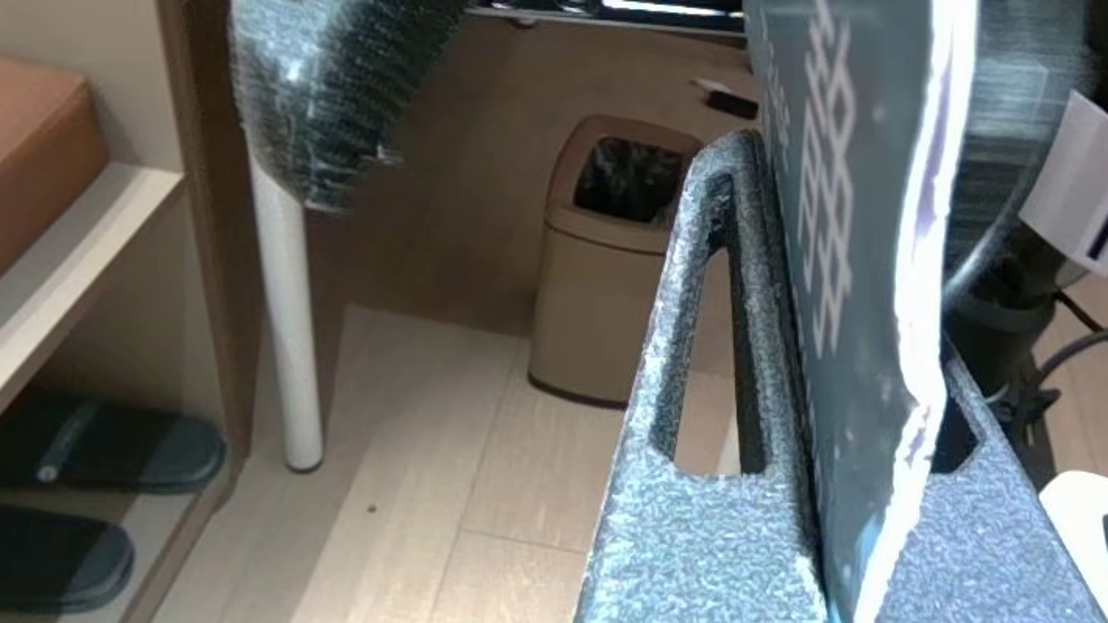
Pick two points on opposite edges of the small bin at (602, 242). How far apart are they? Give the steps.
True size ≈ 34.3 cm
Edges: (558, 395), (637, 122)
Apparent size = √((637 − 558)² + (395 − 122)²) = 284 px
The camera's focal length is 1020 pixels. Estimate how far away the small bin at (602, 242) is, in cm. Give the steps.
Distance from the camera = focal length × true size ÷ apparent size = 1020 × 34.3 ÷ 284 = 123.2 cm
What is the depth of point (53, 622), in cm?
88.3
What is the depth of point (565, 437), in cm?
120.9
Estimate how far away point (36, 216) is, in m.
0.744
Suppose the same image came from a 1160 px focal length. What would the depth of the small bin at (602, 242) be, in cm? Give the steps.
Distance from the camera = focal length × true size ÷ apparent size = 1160 × 34.3 ÷ 284 = 140.1 cm
